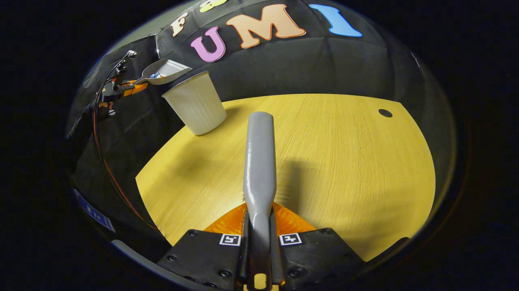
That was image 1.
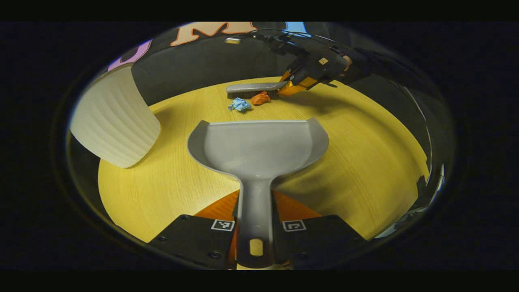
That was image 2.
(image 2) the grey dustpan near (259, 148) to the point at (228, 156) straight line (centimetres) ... 4.9
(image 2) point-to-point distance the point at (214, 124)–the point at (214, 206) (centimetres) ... 16.9
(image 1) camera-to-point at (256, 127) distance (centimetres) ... 15.2
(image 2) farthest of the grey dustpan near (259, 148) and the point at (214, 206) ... grey dustpan near (259, 148)
